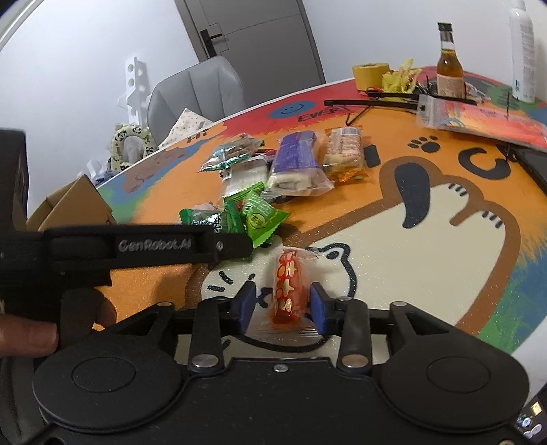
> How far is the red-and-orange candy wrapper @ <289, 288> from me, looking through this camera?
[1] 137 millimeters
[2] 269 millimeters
[1]
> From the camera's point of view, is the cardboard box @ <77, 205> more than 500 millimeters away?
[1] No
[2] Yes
[1]
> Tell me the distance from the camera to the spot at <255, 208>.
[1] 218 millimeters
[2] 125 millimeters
[1]
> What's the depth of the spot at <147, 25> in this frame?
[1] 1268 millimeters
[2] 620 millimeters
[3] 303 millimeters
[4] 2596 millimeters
[1]
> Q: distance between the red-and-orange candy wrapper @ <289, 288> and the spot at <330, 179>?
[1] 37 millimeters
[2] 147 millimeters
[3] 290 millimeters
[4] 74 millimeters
[2]
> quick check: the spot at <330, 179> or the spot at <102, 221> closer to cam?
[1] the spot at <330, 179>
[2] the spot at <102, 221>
[1]
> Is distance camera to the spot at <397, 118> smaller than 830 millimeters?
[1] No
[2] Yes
[2]
